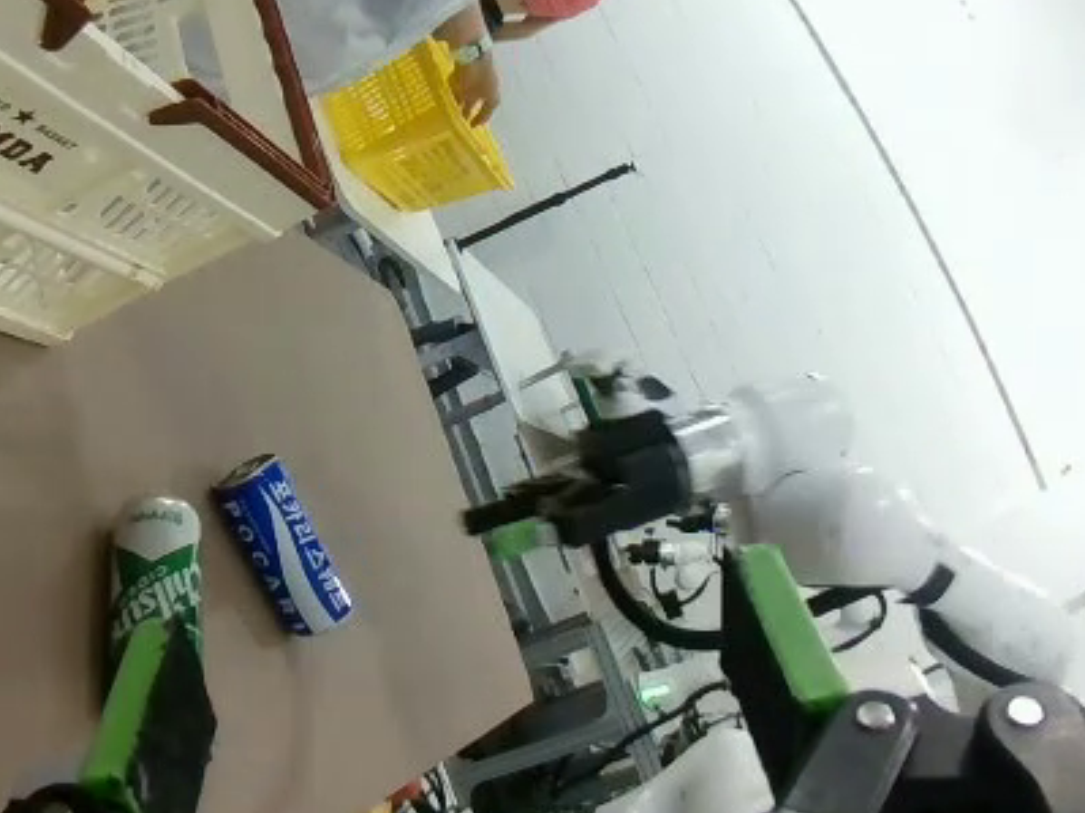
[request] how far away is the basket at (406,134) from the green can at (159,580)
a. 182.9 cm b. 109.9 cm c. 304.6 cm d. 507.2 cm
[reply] b.
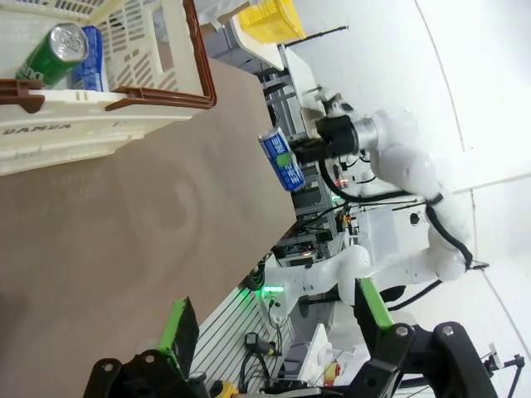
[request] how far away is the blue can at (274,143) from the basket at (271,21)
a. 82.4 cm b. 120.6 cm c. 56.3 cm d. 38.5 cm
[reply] a.
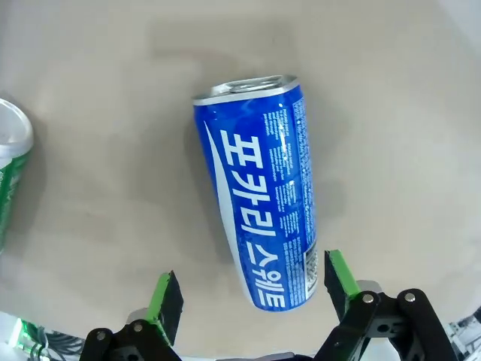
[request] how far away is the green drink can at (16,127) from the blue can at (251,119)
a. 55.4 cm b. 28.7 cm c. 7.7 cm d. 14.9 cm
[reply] d.
